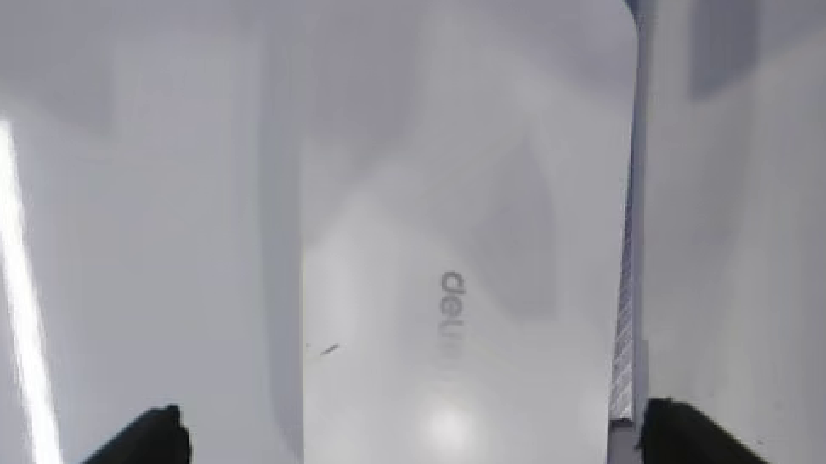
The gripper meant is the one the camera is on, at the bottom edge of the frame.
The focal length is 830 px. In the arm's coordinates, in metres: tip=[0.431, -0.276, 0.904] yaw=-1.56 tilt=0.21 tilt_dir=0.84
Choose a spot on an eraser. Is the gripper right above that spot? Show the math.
Eraser: at (458, 281)
Where the gripper would land: (439, 354)
Gap right in the image ≈ 0.003 m
Gap up in the image ≈ 0.015 m
Image right, in the arm's axes = (cos(yaw), sin(yaw)) = (cos(-1.56), sin(-1.56)) = (0.011, -1.000)
Image up, in the arm's axes = (-sin(yaw), cos(yaw)) = (1.000, 0.011)
Move = gap right × image right + gap up × image up = 0.003 × (0.011, -1.000) + 0.015 × (1.000, 0.011) = (0.015, -0.003) m
Target = tip + move = (0.431, -0.276) + (0.015, -0.003) = (0.446, -0.279) m
Distance to move = √(0.015² + (-0.003)²) = 0.015 m
Lined up (within 0.02 m)? 0.015 < 0.02, so yes
